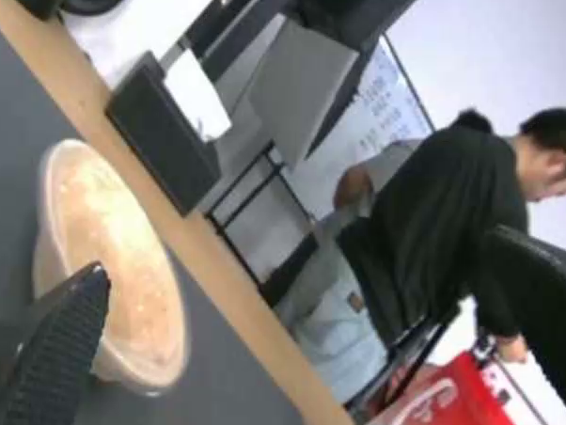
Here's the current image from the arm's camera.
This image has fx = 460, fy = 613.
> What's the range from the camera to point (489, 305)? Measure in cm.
The camera is 136.3 cm from point (489, 305).
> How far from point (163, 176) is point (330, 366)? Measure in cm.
I'd say 94.7 cm.
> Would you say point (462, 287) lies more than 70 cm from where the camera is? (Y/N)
Y
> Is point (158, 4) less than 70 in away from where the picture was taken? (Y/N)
Y
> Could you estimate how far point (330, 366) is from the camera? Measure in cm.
It's 155.8 cm away.
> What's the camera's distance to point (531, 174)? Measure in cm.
137.8 cm, roughly.
